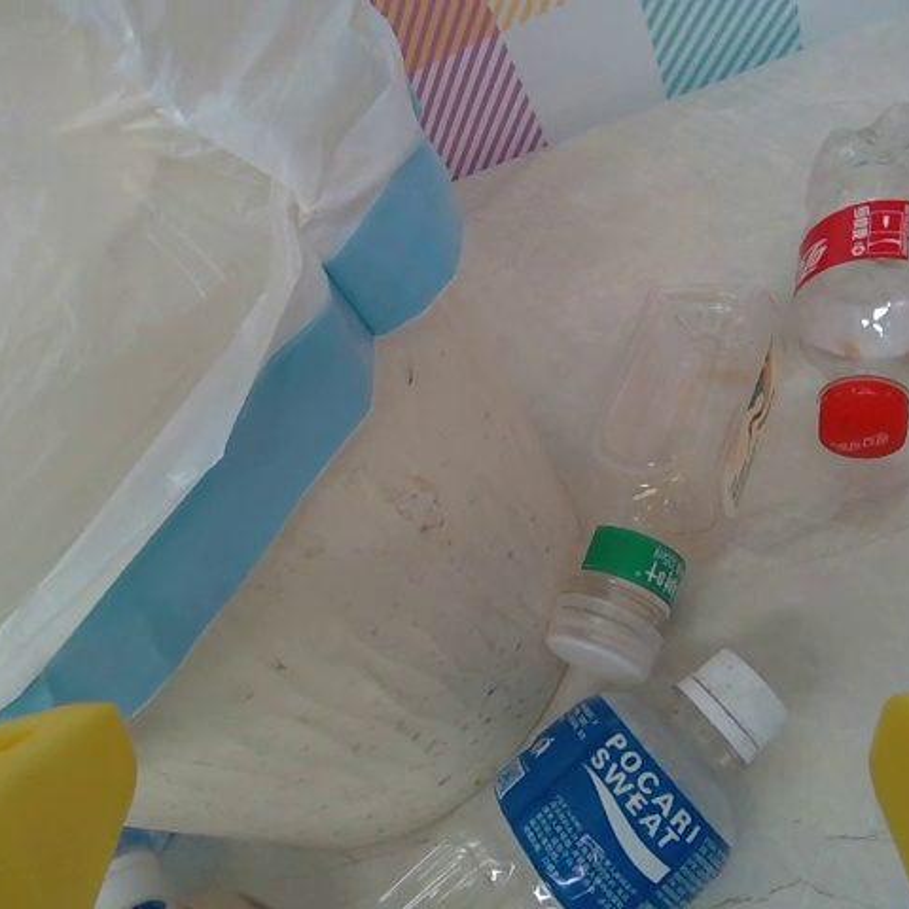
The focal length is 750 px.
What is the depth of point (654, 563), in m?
0.267
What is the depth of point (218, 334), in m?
0.123
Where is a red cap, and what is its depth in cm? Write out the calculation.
Pixel: (864, 408)
Opposite edges: (861, 458), (866, 376)
Size in the image = √((866 - 861)² + (458 - 376)²) = 82 px
Actual size ≈ 3.0 cm
Depth = focal length × actual size / size in the image = 750 × 3.0 / 82 = 27.4 cm
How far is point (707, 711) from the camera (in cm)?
22.9
